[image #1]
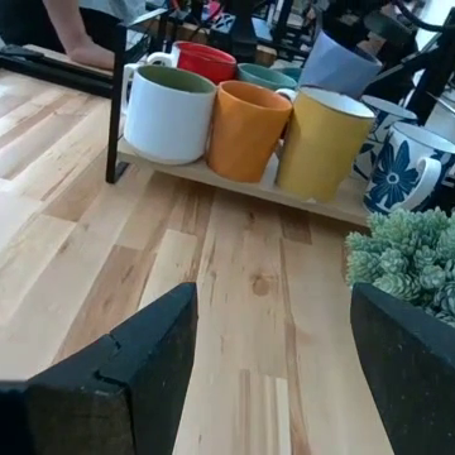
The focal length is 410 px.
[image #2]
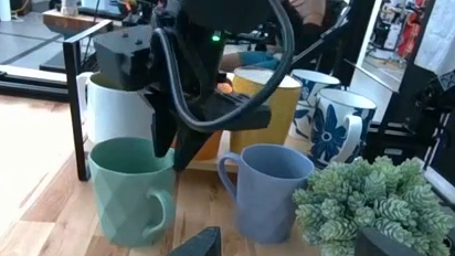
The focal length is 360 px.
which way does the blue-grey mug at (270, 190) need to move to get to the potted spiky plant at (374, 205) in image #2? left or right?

right

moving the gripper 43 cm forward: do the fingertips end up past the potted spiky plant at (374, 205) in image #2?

yep

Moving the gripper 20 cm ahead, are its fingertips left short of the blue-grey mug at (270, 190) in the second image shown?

yep

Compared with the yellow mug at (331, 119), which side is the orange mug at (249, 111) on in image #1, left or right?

left

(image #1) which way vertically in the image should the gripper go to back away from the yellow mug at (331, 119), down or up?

down

